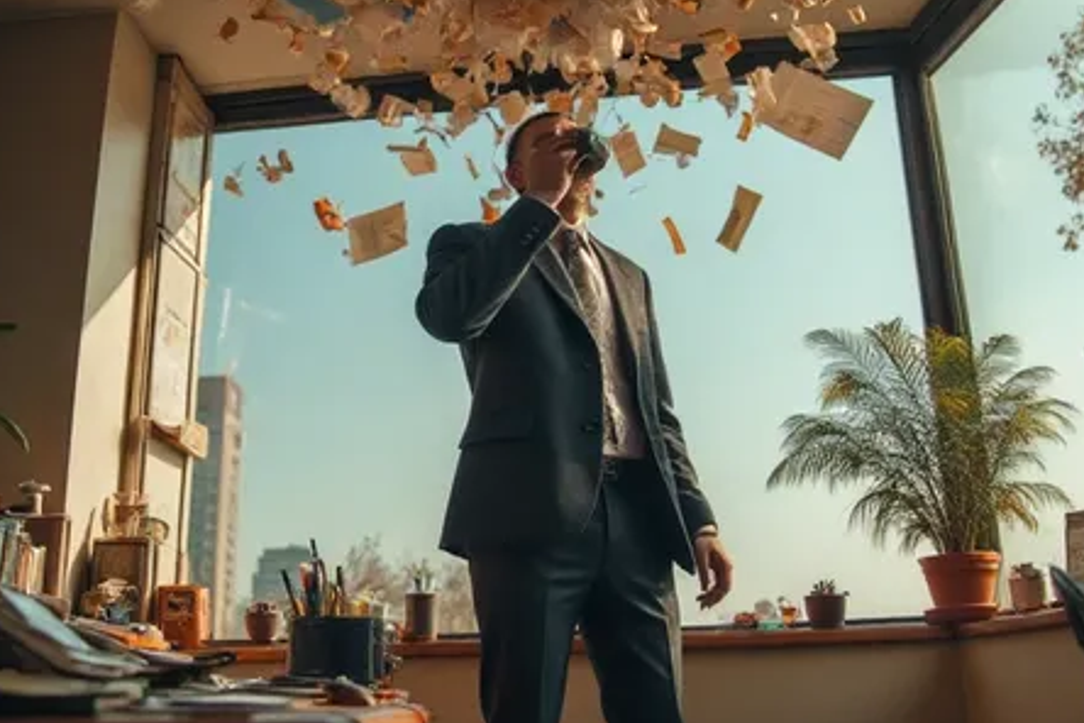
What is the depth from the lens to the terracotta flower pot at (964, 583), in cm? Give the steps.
Opposite edges: (918, 562), (1001, 562)
Real size parallel to the image plane ≈ 21.2 cm
Apparent size = 1001 - 918 = 83 px
Focal length ≈ 1130 px
Depth = focal length × real size / apparent size = 1130 × 21.2 / 83 = 288.6 cm
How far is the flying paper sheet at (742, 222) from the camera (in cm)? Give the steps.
Opposite edges: (753, 189), (724, 249)
Real size parallel to the image plane ≈ 13.5 cm
Apparent size = √((753 - 724)² + (249 - 189)²) = 67 px
Depth = focal length × real size / apparent size = 1130 × 13.5 / 67 = 227.7 cm
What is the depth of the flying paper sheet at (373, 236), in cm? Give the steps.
Opposite edges: (348, 244), (407, 224)
Real size parallel to the image plane ≈ 11.8 cm
Apparent size = √((407 - 348)² + (244 - 224)²) = 62 px
Depth = focal length × real size / apparent size = 1130 × 11.8 / 62 = 215.1 cm
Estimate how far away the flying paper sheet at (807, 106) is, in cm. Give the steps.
Opposite edges: (765, 85), (859, 131)
Real size parallel to the image plane ≈ 18.5 cm
Apparent size = √((859 - 765)² + (131 - 85)²) = 105 px
Depth = focal length × real size / apparent size = 1130 × 18.5 / 105 = 199.1 cm
